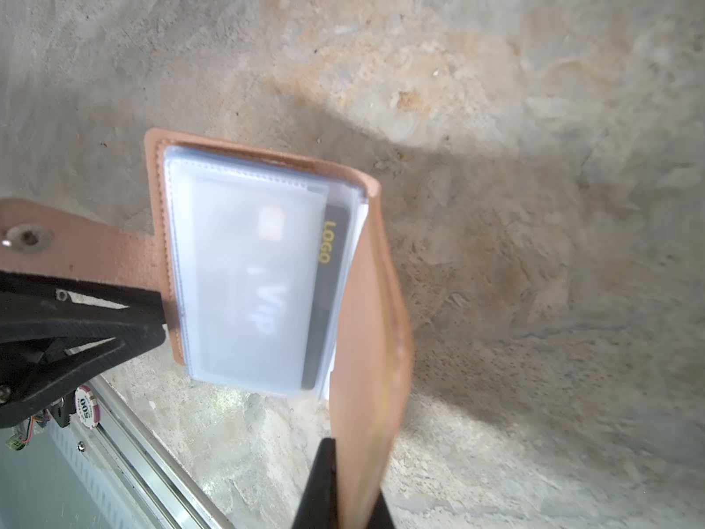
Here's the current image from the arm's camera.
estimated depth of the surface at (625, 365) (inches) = 3.9
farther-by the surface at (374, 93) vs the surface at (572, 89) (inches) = 1.1
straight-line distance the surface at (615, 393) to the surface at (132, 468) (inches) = 13.5
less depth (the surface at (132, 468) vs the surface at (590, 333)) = surface at (590, 333)
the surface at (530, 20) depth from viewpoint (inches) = 4.1
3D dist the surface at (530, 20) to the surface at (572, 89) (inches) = 1.0
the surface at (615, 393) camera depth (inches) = 3.9
